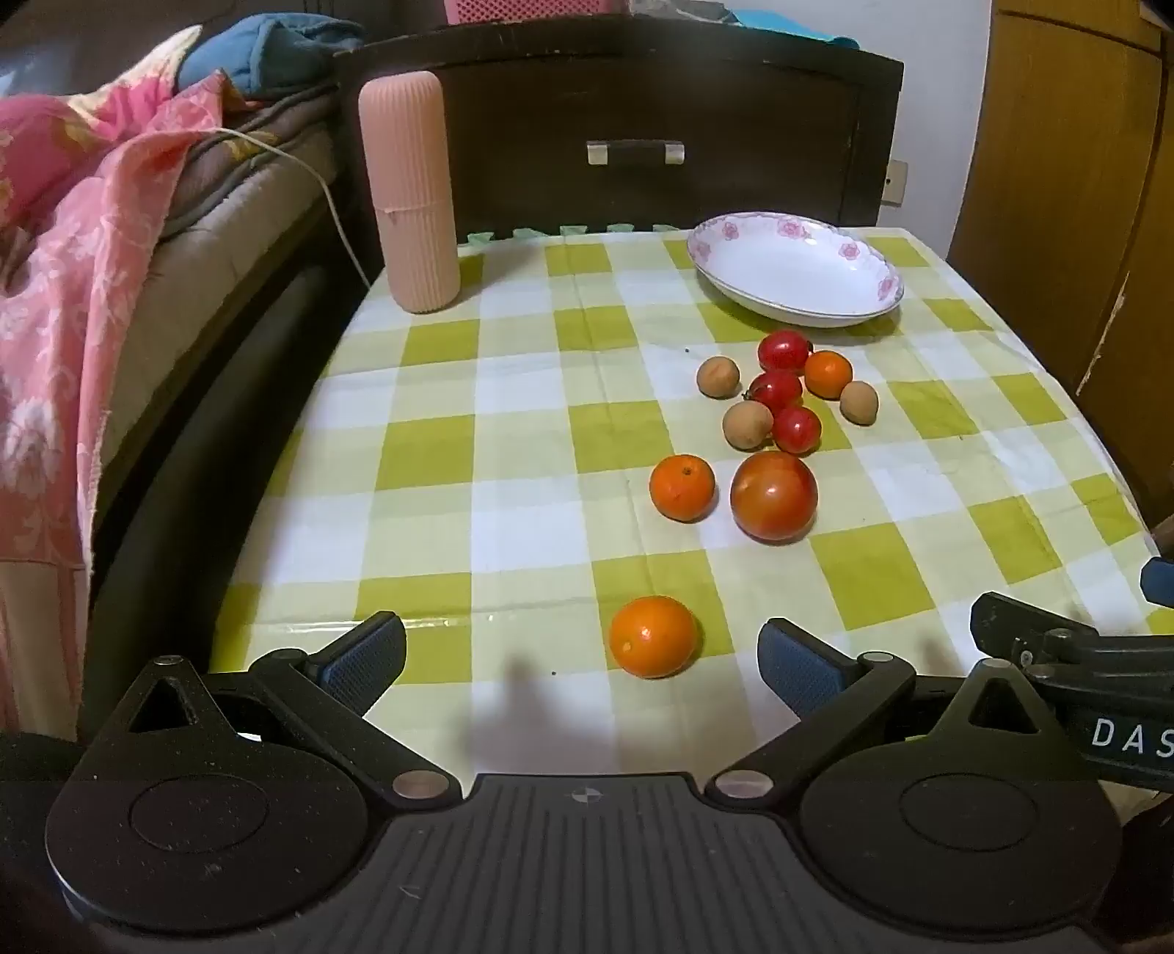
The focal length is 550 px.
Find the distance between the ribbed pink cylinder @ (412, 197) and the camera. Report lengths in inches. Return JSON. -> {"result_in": 13}
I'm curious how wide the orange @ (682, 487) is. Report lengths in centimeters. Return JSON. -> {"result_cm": 3}
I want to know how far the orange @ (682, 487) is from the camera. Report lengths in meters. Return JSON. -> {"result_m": 0.26}
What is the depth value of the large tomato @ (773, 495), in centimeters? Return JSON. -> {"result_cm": 24}
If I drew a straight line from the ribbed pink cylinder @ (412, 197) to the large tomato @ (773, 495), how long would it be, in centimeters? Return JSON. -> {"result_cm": 31}
